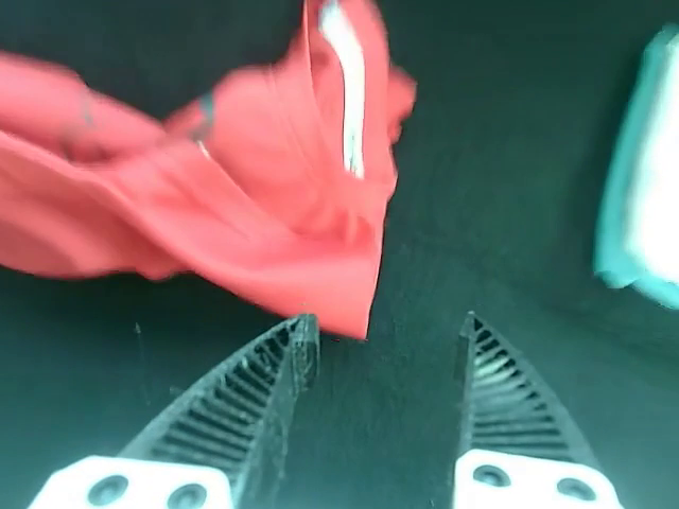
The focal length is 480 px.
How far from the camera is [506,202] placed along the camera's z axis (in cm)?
27.8

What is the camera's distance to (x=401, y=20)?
0.301 m

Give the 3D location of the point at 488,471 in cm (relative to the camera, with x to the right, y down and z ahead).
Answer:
(2.5, 3.6, 7.8)

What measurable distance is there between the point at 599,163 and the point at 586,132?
2.1 cm

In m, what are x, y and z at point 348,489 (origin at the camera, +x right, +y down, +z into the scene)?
(0.008, 0.123, 0.246)

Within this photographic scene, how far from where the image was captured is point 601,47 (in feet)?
0.984

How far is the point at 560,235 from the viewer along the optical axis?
274mm

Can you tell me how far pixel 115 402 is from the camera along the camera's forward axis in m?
0.252

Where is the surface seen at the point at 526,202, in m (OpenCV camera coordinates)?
(0.111, -0.026, 0.278)

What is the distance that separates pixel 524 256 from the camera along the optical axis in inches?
10.69

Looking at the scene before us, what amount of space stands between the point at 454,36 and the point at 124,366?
0.271 m

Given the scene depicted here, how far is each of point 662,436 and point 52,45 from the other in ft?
1.348

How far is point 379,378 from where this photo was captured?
25.7 centimetres

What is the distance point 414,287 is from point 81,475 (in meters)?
0.211

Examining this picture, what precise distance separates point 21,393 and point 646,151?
0.358 m

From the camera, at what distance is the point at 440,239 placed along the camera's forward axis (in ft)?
0.895

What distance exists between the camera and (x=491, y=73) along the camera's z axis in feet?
0.967

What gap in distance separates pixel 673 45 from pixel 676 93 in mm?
34
